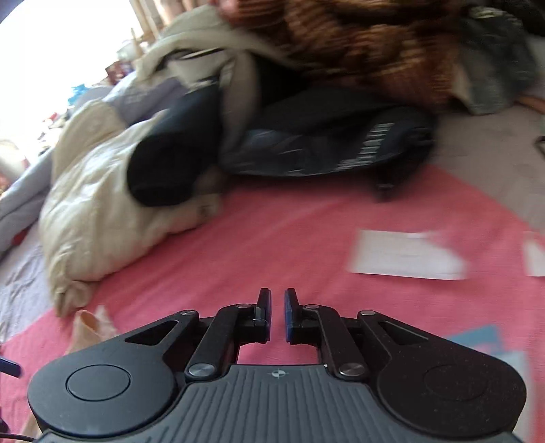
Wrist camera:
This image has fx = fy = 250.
(1) I want to know how far pixel 391,307 is from the camera. A rough figure will do.
Solution: 6 in
(2) How far does the brown checked garment @ 358,44 lie from the point of view of this shot? A rough figure will do.
Solution: 8 in
(3) Next: depth of pixel 194,184 minus depth of pixel 328,278. A rough figure will do.
Solution: 2 in
(4) How much farther away does pixel 69,166 sit than pixel 416,66? A rough figure will do.
Solution: 11 in
(5) How far does the camera sit from pixel 387,223? A rough figure will do.
Solution: 7 in
(6) What's the camera's distance to pixel 480,281? A rough figure will do.
Solution: 5 in
(7) Tell me the distance between the brown checked garment @ 358,44 and pixel 328,278. A rough figure will do.
Solution: 10 in
